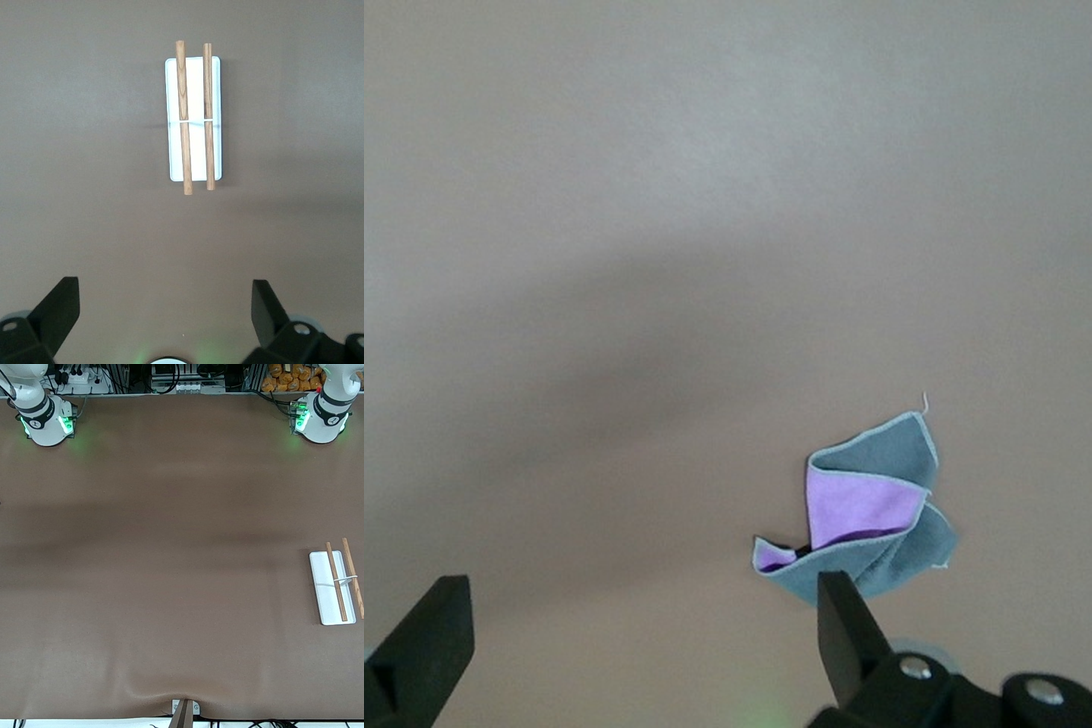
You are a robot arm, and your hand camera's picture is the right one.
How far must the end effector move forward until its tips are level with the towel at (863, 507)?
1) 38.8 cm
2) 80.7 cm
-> 1
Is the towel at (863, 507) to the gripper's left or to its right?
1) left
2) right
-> 2
